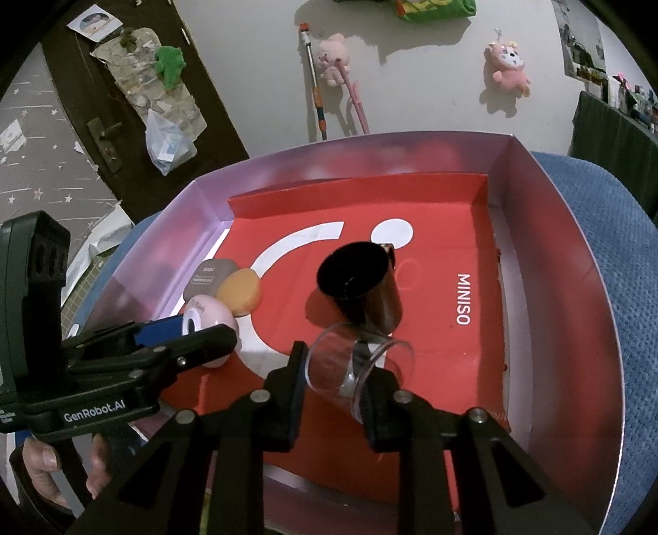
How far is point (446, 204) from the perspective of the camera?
18.0 centimetres

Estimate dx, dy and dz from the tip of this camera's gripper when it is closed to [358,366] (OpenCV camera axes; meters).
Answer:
(0.010, -0.004, -0.031)

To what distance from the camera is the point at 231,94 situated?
1.005 metres

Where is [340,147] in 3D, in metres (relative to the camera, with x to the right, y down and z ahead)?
(0.008, -0.109, 0.177)

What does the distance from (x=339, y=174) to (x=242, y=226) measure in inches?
4.95

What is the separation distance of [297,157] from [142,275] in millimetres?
187

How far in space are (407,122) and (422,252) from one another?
1115mm

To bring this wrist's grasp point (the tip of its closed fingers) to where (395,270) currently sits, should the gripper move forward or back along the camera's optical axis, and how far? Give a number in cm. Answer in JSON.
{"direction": "forward", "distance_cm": 3.4}

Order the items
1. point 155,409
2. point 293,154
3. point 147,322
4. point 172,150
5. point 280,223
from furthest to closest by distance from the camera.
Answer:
1. point 172,150
2. point 280,223
3. point 293,154
4. point 147,322
5. point 155,409

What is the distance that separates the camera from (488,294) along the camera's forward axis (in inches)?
5.05

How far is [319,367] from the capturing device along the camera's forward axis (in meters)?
0.109

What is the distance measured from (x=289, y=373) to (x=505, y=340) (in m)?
0.111

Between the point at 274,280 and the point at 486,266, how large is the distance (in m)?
0.155

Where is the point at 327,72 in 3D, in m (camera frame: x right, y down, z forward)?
(-0.009, -0.891, 0.774)

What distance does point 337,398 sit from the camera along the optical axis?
102 mm

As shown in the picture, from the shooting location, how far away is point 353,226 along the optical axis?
8.03 inches

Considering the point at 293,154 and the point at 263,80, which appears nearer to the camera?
the point at 293,154

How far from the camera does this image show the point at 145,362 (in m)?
0.092

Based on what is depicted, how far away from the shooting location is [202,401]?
0.144m

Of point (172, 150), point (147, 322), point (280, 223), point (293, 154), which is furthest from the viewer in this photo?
point (172, 150)

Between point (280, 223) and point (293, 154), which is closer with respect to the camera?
point (293, 154)

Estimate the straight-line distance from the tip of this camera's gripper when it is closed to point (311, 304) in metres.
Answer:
0.049

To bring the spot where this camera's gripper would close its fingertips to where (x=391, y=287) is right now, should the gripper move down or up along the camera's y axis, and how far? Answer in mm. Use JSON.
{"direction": "up", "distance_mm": 35}

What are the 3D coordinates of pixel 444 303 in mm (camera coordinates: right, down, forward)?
(67, 10, 137)

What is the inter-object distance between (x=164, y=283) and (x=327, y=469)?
0.234 meters

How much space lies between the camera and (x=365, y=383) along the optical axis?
0.091m

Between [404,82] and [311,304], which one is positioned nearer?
[311,304]
